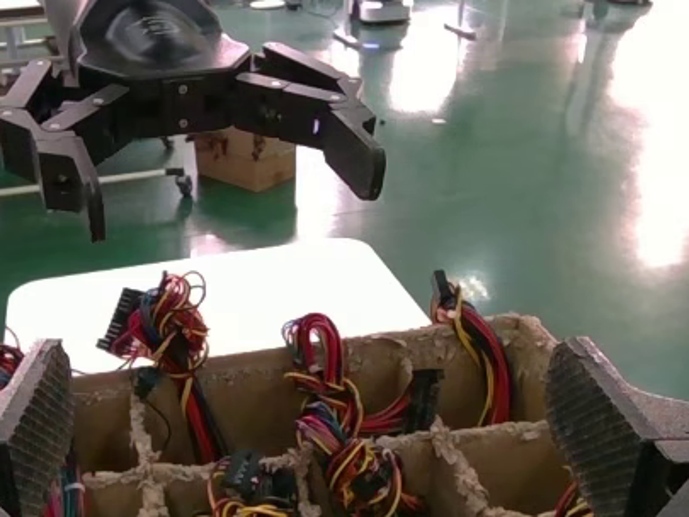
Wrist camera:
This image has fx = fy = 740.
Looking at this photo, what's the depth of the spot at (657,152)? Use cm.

366.7 centimetres

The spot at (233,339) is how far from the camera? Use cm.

97.6 centimetres

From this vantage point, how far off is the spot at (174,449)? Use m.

0.490 metres

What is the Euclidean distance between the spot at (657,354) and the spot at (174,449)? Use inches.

79.7 inches

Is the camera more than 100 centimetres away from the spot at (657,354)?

yes

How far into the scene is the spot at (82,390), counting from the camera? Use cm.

46.5 centimetres

